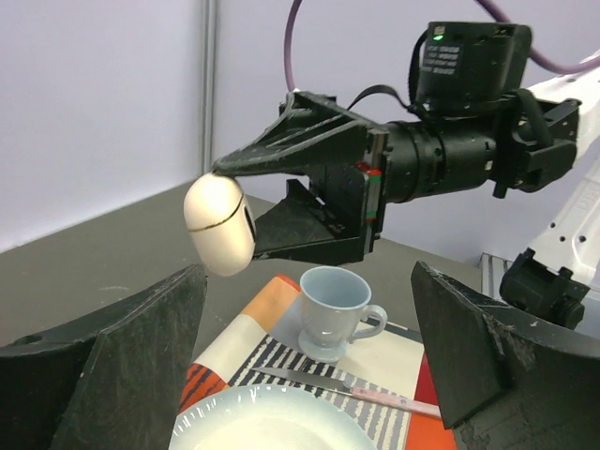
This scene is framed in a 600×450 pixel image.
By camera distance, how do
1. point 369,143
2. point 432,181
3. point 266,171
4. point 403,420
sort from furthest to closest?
1. point 403,420
2. point 432,181
3. point 369,143
4. point 266,171

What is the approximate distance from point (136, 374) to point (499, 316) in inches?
3.60

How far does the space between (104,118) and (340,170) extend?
636 millimetres

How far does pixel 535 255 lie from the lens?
1.484 ft

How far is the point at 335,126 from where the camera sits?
20.6 centimetres

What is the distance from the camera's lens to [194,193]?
0.527ft

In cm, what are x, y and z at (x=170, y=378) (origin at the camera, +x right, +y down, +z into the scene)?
(-4.1, 4.7, 11.1)

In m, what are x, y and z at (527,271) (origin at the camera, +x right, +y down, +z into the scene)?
(0.280, 0.058, 0.457)

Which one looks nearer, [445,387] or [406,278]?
[445,387]

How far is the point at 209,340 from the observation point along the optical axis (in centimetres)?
46.5

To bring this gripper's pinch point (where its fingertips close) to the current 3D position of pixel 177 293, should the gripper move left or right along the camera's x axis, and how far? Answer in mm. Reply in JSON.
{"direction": "left", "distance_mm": 42}

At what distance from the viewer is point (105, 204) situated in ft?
2.448

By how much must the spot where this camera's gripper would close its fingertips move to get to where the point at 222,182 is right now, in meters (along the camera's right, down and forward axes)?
(-0.038, -0.039, 0.017)

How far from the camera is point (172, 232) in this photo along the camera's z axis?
0.694m

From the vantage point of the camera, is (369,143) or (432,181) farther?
(432,181)

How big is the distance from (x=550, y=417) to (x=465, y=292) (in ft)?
0.163

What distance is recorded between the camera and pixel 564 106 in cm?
28.4

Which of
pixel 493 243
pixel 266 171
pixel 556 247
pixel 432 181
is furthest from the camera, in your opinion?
pixel 493 243

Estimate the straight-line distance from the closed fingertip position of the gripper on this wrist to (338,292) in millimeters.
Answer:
333

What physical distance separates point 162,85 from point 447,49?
0.718 metres

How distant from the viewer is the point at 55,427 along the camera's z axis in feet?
0.216

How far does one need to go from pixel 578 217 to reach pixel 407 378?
279 millimetres

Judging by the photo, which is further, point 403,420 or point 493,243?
point 493,243

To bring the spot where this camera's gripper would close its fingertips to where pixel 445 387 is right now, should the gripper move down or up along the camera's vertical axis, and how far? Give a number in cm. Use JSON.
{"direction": "down", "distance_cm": 3.0}

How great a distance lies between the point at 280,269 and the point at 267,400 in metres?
0.297

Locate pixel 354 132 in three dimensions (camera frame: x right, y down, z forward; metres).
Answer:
(0.026, -0.048, 0.189)

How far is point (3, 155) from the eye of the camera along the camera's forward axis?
1.816ft
